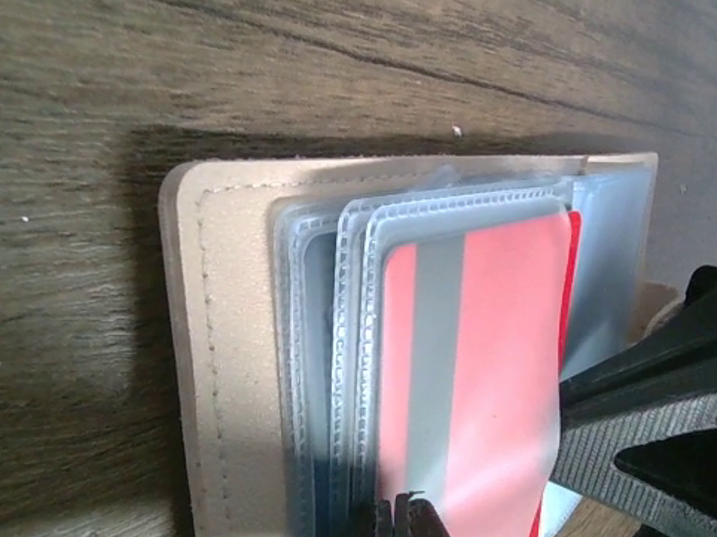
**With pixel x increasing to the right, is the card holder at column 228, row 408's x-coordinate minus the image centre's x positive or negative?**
negative

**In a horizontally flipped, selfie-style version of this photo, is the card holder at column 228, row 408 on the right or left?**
right

